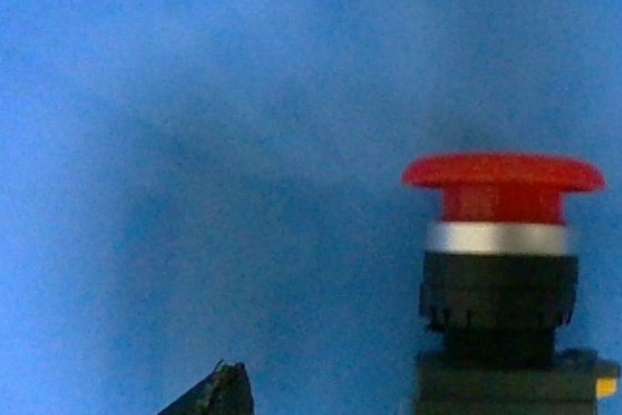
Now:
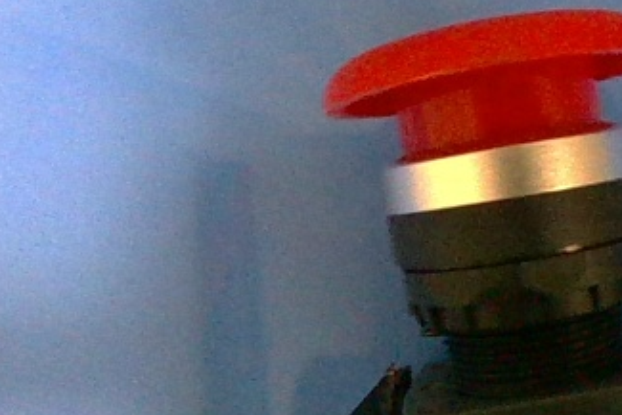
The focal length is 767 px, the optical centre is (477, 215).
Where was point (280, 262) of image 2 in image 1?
[357, 288]
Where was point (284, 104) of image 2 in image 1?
[374, 184]
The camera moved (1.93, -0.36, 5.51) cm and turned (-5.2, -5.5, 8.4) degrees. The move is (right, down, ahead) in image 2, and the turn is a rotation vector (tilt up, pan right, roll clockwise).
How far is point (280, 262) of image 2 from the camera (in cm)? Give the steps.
In image 1: (357, 288)
Lens distortion: small
Without the rotation = (357, 288) rotated by (5.2, 5.5, -8.4) degrees = (438, 229)
Disparity in x = 438 - 280 = 158 px
Pixels from centre = 438 - 477 = -39 px
Depth = (focal length * move right - pixels from centre * move ahead) / disparity = (767 * 1.93 - (-39) * 5.51) / 158 = (1480.31 - (-214.89)) / 158 = 1695.2 / 158 = 10.7 cm
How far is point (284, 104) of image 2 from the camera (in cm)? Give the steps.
In image 1: (374, 184)
Lens distortion: small
Without the rotation = (374, 184) rotated by (5.2, 5.5, -8.4) degrees = (439, 125)
Disparity in x = 439 - 284 = 155 px
Pixels from centre = 439 - 477 = -38 px
Depth = (focal length * move right - pixels from centre * move ahead) / disparity = (767 * 1.93 - (-38) * 5.51) / 155 = (1480.31 - (-209.38)) / 155 = 1689.69 / 155 = 10.9 cm
